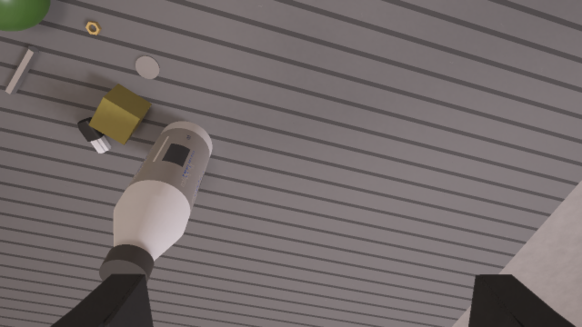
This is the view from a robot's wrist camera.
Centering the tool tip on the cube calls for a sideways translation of 16 cm left.
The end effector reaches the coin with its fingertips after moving 14 cm left, 6 cm up and 24 cm forward.
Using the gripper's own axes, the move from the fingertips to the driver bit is 25 cm left, 6 cm up and 23 cm forward.
